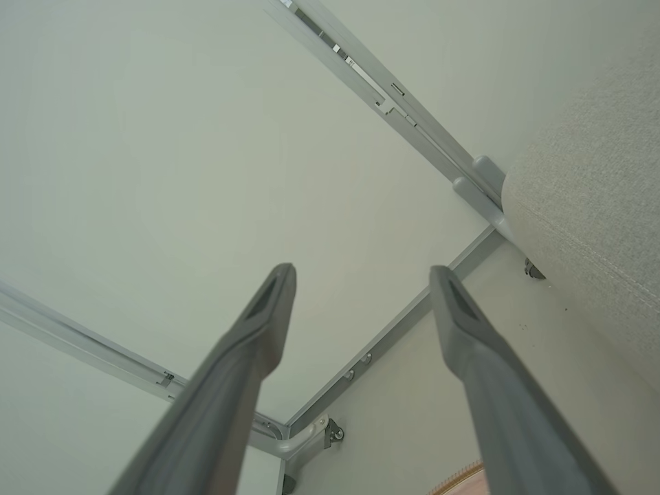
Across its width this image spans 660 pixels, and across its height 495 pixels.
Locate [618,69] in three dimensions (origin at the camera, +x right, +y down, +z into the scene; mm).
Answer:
(319, -198, 341)

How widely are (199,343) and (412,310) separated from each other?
2.150ft

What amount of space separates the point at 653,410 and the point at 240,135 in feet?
2.91

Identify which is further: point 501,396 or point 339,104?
point 339,104

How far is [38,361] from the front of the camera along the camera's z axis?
0.82 meters

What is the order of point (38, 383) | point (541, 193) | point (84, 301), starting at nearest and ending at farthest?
point (541, 193), point (38, 383), point (84, 301)

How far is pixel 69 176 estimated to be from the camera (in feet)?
2.70

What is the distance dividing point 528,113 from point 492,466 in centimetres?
86.6

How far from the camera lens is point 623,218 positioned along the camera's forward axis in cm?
25.7

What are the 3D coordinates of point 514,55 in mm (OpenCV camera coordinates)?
(398, -414, 688)

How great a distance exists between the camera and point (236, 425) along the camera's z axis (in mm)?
70

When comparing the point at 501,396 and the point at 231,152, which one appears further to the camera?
the point at 231,152

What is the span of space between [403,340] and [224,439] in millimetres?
1006

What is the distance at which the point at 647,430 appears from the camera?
41.6 cm

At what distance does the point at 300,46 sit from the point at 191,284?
0.65 metres

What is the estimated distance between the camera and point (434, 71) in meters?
0.71

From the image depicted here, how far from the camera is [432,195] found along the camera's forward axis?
82.4 centimetres

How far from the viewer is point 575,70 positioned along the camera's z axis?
27.20 inches

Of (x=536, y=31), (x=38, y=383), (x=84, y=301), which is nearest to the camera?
(x=536, y=31)

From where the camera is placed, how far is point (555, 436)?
6.0cm

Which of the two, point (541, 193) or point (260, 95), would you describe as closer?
point (541, 193)

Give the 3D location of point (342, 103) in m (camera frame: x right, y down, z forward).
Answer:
(0.028, -0.322, 0.748)

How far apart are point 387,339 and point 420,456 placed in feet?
1.31
